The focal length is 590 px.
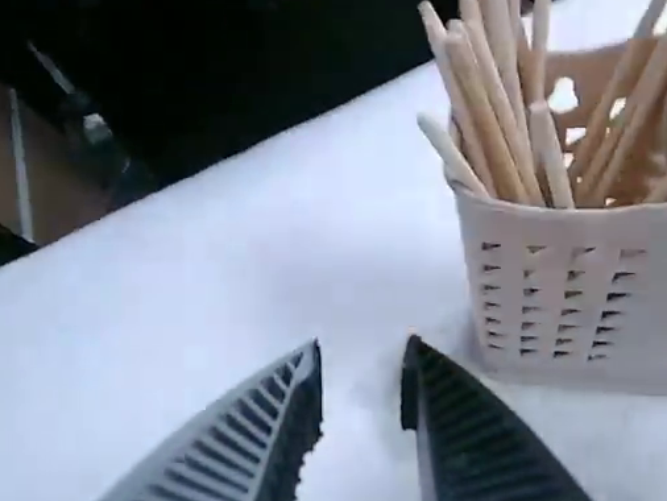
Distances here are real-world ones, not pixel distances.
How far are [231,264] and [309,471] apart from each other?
149 mm

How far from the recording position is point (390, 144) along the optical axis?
0.421 metres

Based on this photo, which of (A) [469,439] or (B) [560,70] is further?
(B) [560,70]

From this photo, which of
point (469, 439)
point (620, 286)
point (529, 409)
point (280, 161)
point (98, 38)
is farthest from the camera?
point (98, 38)

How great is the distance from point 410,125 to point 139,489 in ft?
1.208

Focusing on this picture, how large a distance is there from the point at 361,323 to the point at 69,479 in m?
0.185

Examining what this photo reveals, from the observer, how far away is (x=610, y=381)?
290mm

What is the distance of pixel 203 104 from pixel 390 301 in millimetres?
388

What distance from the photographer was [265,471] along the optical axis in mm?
94

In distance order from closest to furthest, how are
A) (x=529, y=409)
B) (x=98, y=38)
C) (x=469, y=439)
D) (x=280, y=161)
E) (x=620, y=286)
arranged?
1. (x=469, y=439)
2. (x=620, y=286)
3. (x=529, y=409)
4. (x=280, y=161)
5. (x=98, y=38)

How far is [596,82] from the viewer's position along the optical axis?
236 millimetres

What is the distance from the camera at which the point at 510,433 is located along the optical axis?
10.0cm

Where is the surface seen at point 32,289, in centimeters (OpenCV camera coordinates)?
(-21.3, 2.7, 43.1)

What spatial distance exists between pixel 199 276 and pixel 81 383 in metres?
0.096

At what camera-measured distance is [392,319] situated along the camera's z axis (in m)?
0.345

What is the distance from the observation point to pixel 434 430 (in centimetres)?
10.2

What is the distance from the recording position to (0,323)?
1.377 ft

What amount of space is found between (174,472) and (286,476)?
2.1 centimetres

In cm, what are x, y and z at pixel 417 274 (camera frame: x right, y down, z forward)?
(5.1, 1.5, 35.8)

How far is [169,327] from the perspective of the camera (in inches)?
15.09

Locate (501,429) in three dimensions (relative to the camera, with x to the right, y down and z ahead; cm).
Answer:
(2.9, 3.1, 10.2)

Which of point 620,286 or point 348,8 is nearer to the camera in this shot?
point 620,286
